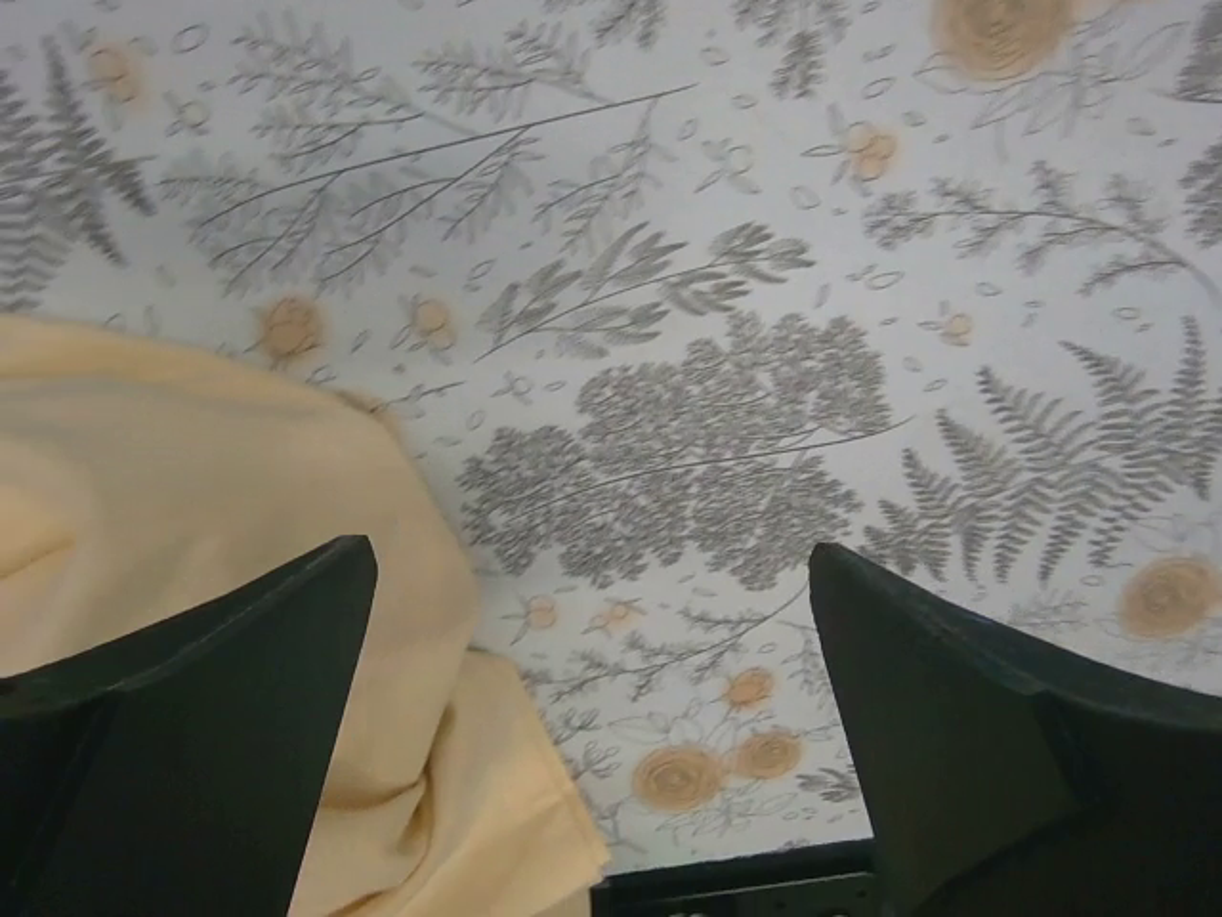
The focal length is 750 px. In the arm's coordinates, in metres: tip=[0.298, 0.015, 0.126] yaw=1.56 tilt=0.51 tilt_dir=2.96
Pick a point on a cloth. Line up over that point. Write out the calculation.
Cloth: at (172, 472)
Spot straight below the gripper: (562, 397)
Gap right in the picture ≈ -0.116 m
Gap up in the picture ≈ -0.011 m
Picture right, in the arm's axes = (cos(yaw), sin(yaw)) = (cos(1.56), sin(1.56)) = (0.011, 1.000)
Picture up, in the arm's axes = (-sin(yaw), cos(yaw)) = (-1.000, 0.011)
Move = gap right × picture right + gap up × picture up = -0.116 × (0.011, 1.000) + (-0.011) × (-1.000, 0.011) = (0.010, -0.116) m
Goal = tip + move = (0.298, 0.015) + (0.010, -0.116) = (0.308, -0.101) m
Distance to move = √(0.010² + (-0.116)²) = 0.116 m
Already lined up (within 0.02 m)? 0.116 ≥ 0.02, so no
